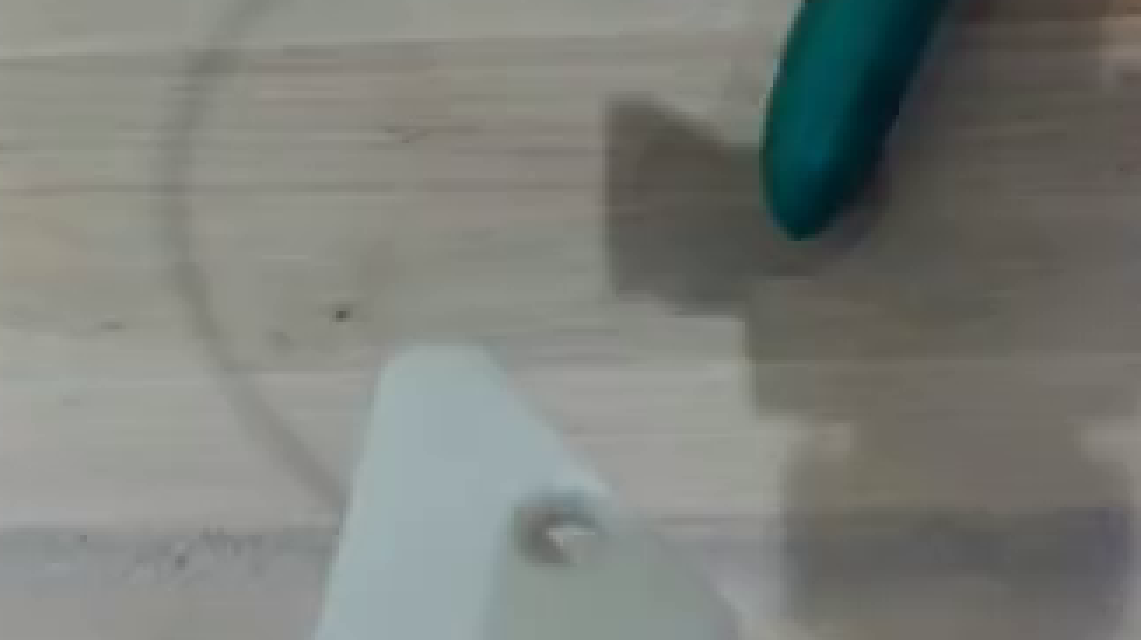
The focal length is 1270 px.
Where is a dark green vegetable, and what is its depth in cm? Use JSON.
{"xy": [876, 1], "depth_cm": 29.6}
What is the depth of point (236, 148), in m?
0.359
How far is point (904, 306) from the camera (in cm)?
35.3
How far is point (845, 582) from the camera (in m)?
0.361
